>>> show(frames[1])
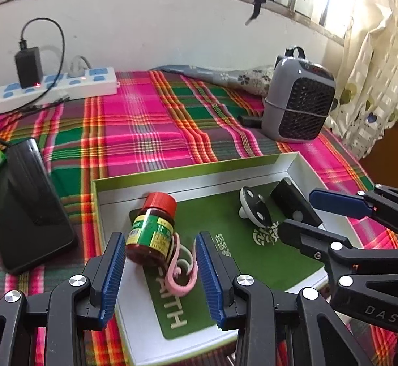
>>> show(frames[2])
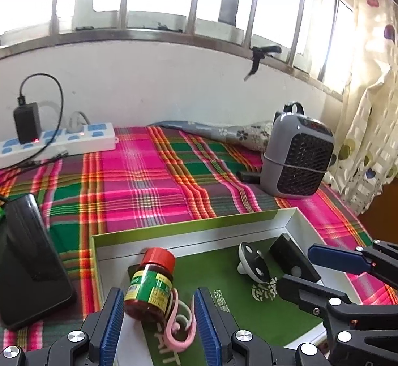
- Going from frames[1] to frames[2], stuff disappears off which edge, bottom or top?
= bottom
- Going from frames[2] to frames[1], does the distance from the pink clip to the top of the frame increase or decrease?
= decrease
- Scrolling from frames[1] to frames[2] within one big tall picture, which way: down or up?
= up
